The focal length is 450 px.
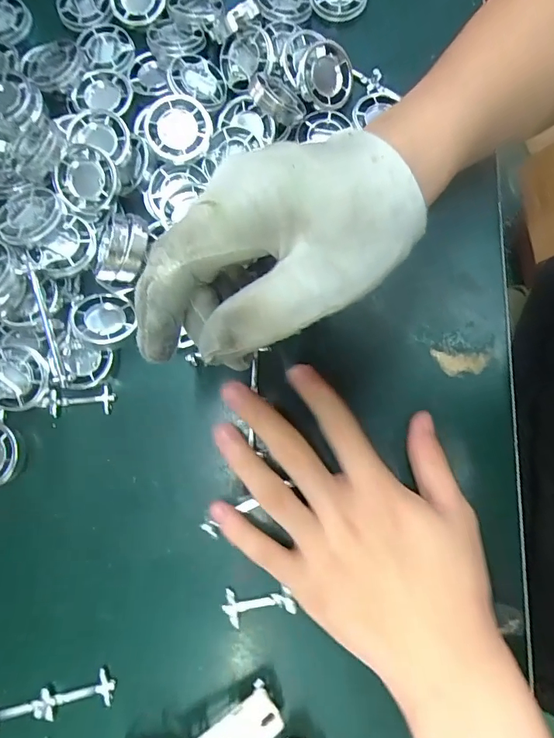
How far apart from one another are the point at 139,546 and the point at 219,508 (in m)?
0.058

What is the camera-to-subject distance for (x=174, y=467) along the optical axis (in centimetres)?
26.9

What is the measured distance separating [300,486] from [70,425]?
0.477 ft

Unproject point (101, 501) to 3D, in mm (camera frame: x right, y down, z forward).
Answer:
(-104, 79, 265)

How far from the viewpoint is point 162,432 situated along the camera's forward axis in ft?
0.890

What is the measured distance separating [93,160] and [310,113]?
0.466 feet

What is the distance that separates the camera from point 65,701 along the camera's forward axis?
245 millimetres

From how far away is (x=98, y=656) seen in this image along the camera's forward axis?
0.821 ft

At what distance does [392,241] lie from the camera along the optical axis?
0.599ft

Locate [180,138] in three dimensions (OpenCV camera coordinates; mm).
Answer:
(-58, -138, 267)

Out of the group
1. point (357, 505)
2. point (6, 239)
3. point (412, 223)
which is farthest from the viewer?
point (6, 239)

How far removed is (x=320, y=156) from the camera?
0.176 m

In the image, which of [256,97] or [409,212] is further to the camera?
[256,97]

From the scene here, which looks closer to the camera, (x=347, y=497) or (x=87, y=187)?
(x=347, y=497)

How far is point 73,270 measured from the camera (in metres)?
0.262

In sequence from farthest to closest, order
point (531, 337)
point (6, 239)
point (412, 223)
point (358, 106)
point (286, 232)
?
point (531, 337) → point (358, 106) → point (6, 239) → point (412, 223) → point (286, 232)

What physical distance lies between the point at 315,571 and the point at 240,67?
31.7 cm

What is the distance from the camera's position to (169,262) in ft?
0.544

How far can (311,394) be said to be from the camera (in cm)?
25.2

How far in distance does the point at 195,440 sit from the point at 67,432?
0.255 ft

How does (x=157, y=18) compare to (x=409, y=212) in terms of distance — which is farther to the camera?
(x=157, y=18)

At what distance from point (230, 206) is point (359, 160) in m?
0.060

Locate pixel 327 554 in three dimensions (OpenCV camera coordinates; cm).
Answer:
(2.5, 9.3, 22.5)
